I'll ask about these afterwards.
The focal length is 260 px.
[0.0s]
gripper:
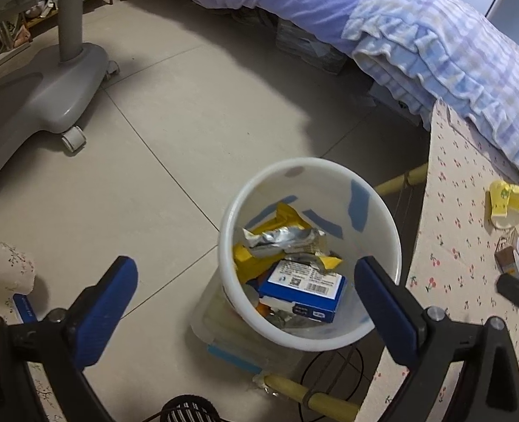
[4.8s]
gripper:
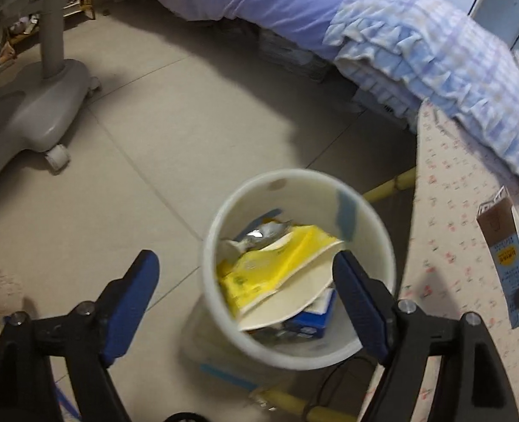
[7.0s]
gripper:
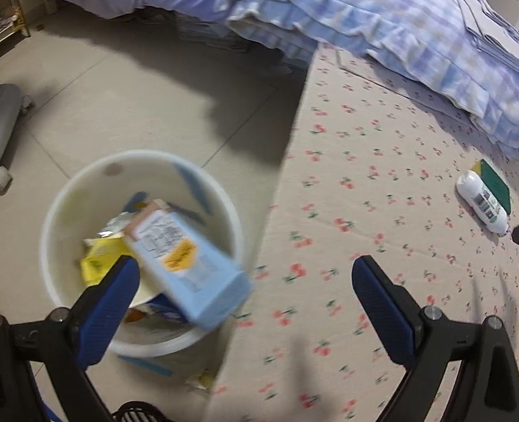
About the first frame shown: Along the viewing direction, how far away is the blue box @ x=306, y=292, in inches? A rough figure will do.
about 11 in

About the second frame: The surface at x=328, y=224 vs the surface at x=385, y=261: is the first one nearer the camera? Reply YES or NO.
NO

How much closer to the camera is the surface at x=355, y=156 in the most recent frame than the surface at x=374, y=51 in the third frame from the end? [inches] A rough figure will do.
5 in

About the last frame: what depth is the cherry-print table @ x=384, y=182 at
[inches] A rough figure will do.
about 10 in

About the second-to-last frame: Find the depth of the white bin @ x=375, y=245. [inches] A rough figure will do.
about 10 in

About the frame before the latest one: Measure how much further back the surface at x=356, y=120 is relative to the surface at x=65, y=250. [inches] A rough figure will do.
about 14 in

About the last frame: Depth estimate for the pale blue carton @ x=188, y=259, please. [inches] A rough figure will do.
about 7 in

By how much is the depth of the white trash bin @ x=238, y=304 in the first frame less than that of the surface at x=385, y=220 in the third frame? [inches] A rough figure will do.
2 in

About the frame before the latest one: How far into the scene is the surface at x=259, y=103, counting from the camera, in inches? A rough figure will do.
about 29 in

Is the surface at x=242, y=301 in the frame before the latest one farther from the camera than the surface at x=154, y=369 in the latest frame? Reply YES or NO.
NO

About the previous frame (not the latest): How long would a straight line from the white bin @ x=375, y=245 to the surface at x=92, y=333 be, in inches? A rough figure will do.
about 10 in

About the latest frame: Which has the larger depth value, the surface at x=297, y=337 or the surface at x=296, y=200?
the surface at x=296, y=200

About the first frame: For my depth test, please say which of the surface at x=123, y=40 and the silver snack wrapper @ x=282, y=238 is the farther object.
the surface at x=123, y=40

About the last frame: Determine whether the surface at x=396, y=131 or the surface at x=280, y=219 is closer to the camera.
the surface at x=280, y=219

